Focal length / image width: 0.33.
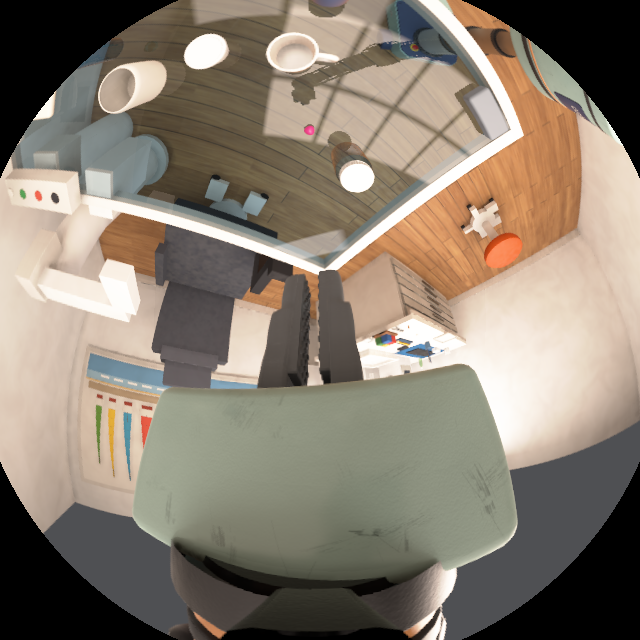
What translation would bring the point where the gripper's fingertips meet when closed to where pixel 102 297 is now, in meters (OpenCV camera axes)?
(-0.764, -0.044, 0.326)

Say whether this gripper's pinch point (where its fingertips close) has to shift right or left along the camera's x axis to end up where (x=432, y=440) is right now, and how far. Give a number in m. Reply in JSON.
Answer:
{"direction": "right", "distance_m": 0.024}

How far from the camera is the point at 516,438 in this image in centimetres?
170.9

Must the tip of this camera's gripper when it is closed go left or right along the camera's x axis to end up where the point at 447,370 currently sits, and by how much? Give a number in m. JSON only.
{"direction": "right", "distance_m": 0.032}

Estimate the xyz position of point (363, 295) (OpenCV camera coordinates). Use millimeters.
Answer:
(482, -271, 2292)

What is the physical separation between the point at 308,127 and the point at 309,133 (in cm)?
1.4

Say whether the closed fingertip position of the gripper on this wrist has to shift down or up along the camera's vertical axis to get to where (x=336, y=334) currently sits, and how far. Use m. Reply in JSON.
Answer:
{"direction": "down", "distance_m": 0.041}

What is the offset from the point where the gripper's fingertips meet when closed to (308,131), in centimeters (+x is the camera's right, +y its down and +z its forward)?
(-2.0, -34.3, 17.3)

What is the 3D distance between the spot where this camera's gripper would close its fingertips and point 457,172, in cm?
56.5

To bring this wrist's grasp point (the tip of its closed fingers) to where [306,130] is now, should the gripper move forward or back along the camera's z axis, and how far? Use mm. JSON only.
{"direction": "forward", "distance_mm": 173}

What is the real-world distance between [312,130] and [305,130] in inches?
0.56

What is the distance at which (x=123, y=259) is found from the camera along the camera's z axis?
1716mm

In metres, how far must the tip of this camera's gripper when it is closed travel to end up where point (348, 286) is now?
2.460

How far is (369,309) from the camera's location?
217.6 centimetres

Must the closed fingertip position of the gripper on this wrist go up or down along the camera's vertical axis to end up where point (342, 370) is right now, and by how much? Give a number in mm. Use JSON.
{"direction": "down", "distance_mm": 51}

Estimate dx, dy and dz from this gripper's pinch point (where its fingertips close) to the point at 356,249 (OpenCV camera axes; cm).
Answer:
(12.5, -19.9, 53.9)

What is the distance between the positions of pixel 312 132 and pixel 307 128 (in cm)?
1.4

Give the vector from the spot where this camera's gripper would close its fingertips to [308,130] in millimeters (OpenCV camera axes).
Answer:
(-20, -344, 172)

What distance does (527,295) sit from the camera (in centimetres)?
204.4

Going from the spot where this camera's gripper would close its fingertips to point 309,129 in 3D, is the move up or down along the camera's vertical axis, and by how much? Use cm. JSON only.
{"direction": "up", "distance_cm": 34.6}
